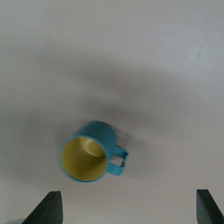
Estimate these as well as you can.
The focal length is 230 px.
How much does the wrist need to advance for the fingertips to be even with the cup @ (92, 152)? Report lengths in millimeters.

289

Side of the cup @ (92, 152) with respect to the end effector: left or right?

left

